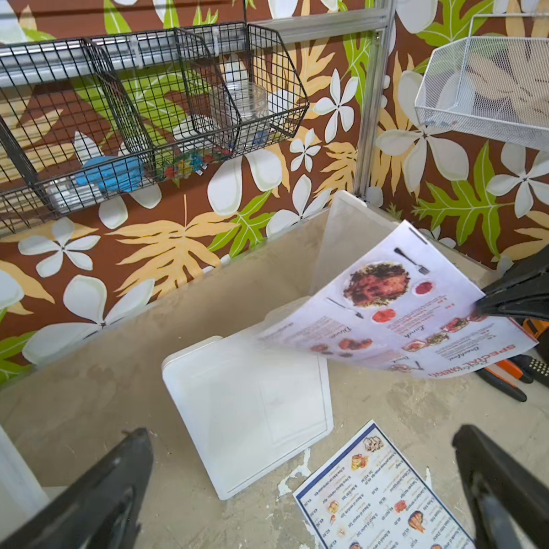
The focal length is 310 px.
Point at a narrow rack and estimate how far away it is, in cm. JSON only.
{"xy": [171, 105], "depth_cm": 48.1}
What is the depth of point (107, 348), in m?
0.537
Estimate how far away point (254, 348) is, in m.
0.319
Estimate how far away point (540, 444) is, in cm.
43.8
